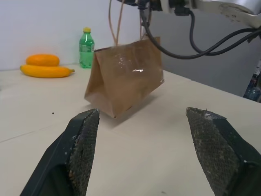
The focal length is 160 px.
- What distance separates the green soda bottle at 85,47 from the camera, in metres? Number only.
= 0.650
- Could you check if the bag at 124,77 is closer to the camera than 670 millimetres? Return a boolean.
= true
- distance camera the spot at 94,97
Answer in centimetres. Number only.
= 32.7
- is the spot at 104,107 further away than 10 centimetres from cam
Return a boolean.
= true
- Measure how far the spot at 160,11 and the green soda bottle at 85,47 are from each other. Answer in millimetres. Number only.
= 428
